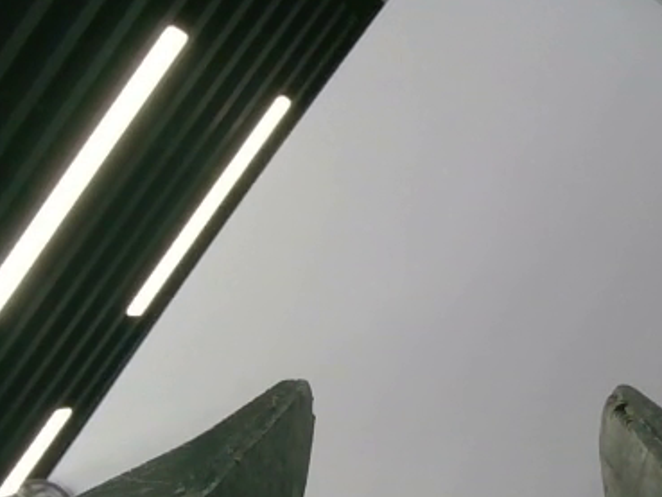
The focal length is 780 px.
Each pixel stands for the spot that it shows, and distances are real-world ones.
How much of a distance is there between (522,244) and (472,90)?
0.197 m

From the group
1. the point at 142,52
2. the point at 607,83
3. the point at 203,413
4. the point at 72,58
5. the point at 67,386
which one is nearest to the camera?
the point at 607,83

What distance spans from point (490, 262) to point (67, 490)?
654 millimetres

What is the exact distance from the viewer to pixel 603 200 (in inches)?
34.96

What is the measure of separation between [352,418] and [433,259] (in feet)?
0.742

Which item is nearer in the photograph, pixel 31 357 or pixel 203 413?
pixel 203 413

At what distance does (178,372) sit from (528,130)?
54.6cm

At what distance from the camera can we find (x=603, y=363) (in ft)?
2.891

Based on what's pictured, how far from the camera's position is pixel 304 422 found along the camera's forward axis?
14.1 cm

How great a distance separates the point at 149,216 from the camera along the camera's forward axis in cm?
310.5

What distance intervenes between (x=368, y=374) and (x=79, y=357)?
2610 mm

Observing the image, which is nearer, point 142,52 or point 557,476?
point 557,476

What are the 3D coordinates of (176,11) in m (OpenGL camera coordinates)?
(-0.447, 0.708, -2.500)

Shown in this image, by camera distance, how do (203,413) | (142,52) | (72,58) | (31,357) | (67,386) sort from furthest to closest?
(67,386), (31,357), (142,52), (72,58), (203,413)

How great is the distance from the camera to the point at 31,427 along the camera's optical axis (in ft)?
11.045

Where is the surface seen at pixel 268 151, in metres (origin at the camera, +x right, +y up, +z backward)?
(-0.238, 0.389, -3.291)

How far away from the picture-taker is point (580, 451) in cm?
88.6

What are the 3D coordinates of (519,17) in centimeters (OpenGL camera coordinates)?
(22.8, 27.8, -92.7)

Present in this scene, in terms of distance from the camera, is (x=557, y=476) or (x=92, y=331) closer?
(x=557, y=476)

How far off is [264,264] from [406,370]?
0.227m

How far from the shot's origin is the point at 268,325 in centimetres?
101.6

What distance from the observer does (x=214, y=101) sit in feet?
9.692

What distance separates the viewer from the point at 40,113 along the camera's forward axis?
2.376m
